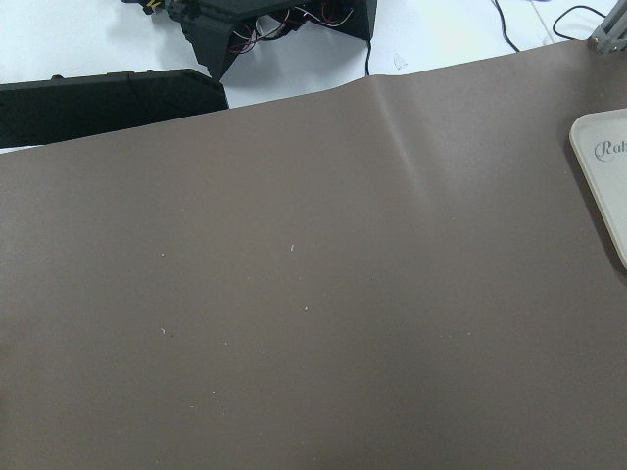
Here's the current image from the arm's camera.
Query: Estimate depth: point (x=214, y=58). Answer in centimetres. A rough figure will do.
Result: Looks like 66 cm.
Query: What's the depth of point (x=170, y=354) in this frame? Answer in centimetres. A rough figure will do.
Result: Depth: 48 cm.
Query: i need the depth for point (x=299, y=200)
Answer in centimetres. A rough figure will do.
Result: Its depth is about 54 cm.
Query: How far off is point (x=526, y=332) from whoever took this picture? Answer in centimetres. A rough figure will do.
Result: Point (x=526, y=332) sits about 49 cm away.
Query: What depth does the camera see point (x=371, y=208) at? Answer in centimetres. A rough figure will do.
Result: The depth is 54 cm.
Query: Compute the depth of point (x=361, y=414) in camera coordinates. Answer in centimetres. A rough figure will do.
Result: Maybe 46 cm.
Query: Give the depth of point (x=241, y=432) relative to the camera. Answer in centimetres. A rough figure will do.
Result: Maybe 45 cm.
